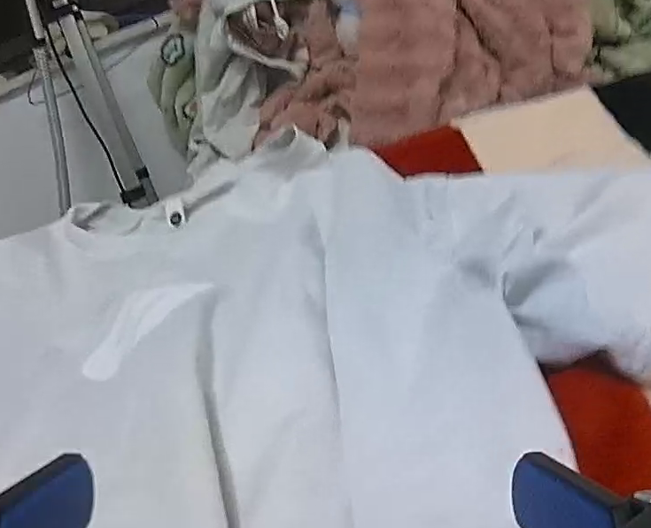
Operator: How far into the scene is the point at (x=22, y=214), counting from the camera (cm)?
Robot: 161.6 centimeters
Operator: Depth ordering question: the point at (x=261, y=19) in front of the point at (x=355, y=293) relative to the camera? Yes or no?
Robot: No
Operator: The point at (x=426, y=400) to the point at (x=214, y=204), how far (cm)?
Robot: 29.9 centimeters
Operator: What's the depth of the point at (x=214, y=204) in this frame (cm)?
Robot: 49.8 centimeters
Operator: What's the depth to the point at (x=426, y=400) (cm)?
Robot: 24.3 centimeters
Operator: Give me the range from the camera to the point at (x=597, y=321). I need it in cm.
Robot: 25.0 centimeters
